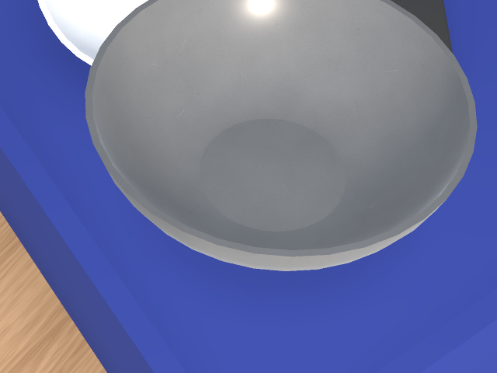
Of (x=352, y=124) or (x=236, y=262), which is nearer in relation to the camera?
(x=236, y=262)

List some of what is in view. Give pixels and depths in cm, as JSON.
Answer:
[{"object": "bowl", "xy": [280, 125], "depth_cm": 53.6}]

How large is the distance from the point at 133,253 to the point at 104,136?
0.234 ft

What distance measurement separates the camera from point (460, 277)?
1.715 ft

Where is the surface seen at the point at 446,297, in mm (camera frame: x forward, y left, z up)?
(518, -90, -50)

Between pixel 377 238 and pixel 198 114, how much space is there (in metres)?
0.13

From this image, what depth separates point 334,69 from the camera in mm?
541

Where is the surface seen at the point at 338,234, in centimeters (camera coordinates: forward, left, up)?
(49.5, -3.9, -2.1)

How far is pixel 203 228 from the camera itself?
491mm

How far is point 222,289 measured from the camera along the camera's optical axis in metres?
0.52

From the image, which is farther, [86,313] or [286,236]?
[286,236]

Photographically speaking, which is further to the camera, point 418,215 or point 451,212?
point 451,212

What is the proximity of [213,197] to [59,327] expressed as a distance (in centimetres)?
9.0

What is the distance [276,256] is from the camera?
428 mm

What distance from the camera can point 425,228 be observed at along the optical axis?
1.753 ft

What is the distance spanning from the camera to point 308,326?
1.673 ft

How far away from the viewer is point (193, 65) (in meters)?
0.53

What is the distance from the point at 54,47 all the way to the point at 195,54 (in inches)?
3.37
